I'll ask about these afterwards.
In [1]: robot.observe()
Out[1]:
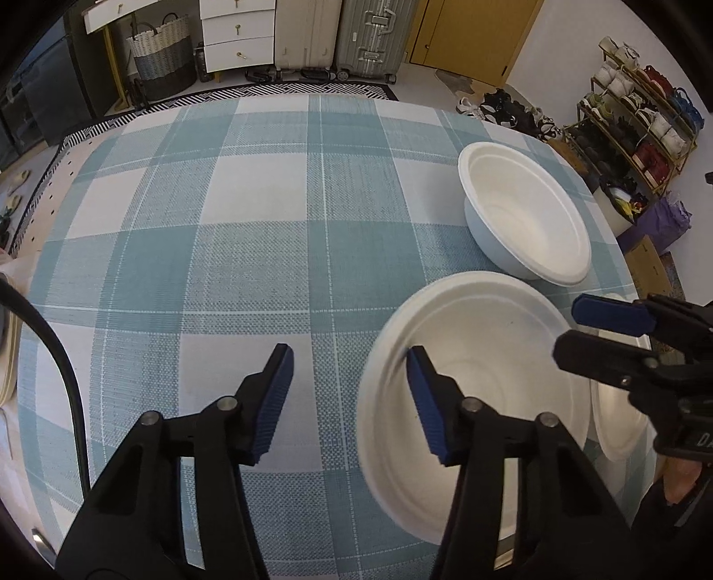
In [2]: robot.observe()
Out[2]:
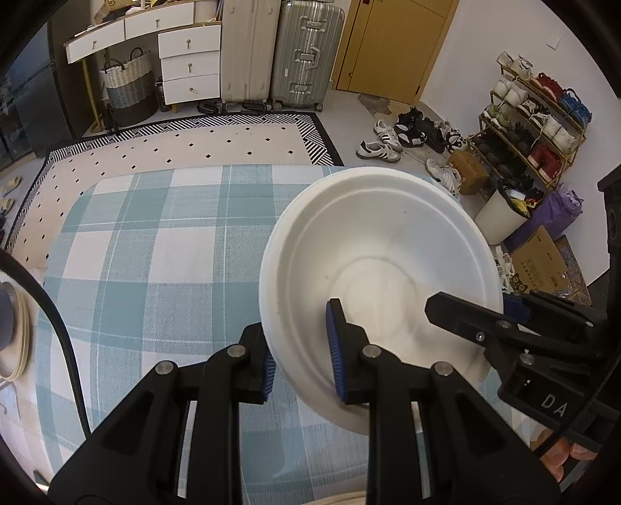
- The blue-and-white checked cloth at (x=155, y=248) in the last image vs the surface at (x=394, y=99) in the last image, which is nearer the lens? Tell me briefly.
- The nearer one is the blue-and-white checked cloth at (x=155, y=248) in the last image.
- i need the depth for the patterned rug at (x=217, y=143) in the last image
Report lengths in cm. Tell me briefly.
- The patterned rug at (x=217, y=143) in the last image sits about 103.3 cm away.
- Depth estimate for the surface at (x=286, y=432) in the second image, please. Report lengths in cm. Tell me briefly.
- Close to 16.5 cm.
